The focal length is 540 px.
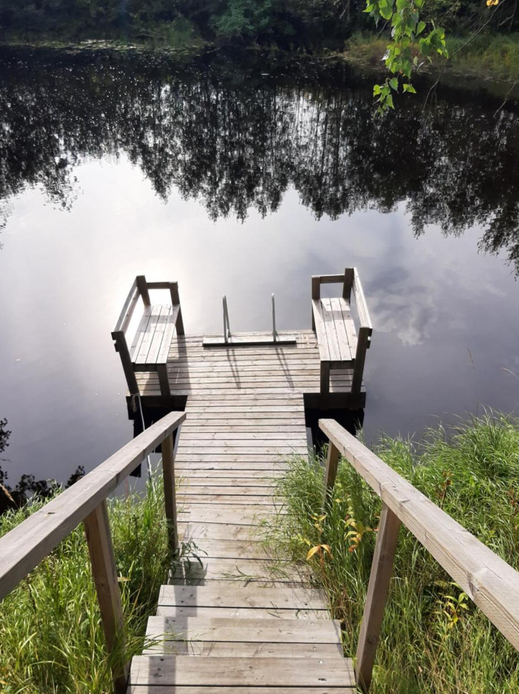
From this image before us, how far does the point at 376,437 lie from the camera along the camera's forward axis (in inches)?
282

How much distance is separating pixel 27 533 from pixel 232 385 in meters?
6.07

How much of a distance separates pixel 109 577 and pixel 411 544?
1916mm

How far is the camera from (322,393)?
288 inches

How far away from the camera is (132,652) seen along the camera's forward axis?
242 cm

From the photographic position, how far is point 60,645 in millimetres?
2658

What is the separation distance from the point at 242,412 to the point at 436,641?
4.37m

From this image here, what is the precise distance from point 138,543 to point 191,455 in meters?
2.60

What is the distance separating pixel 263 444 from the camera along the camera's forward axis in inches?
245

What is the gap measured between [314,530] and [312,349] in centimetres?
475

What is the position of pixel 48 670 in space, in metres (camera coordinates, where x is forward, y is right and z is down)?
(2.56, -1.01, 1.55)

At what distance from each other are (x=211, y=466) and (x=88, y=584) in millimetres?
2878

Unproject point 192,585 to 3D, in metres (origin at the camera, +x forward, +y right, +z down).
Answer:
(3.54, -0.44, 1.57)

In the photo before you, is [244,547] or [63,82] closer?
[244,547]

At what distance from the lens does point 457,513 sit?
3796 millimetres

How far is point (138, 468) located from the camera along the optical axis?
23.5 feet

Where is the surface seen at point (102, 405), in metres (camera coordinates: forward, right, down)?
(7.82, -2.27, 0.85)

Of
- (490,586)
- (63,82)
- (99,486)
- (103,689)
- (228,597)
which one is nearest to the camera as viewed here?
(490,586)

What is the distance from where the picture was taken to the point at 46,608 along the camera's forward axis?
276 cm

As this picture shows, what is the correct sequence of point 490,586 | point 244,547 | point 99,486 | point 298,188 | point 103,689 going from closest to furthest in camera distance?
point 490,586, point 99,486, point 103,689, point 244,547, point 298,188

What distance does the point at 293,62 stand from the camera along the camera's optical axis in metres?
28.9

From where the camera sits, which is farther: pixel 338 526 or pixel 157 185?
pixel 157 185

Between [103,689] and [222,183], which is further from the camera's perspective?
[222,183]
